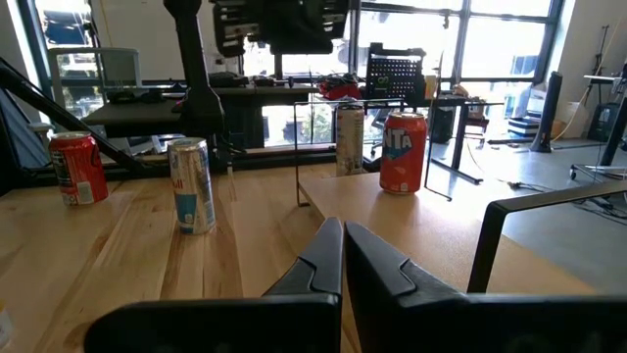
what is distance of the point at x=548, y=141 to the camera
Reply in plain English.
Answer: Roughly 395 cm from the viewpoint.
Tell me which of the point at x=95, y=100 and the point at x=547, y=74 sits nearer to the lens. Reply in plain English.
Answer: The point at x=95, y=100, by the look of it.
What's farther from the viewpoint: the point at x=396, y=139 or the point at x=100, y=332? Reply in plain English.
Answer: The point at x=396, y=139, it's more distant.
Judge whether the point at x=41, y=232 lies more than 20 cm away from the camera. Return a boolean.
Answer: True
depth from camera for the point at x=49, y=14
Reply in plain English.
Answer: 287 cm, roughly.
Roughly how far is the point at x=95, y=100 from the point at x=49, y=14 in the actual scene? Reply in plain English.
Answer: Roughly 120 cm in a straight line.
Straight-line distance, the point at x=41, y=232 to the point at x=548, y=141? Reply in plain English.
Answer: Close to 480 cm.
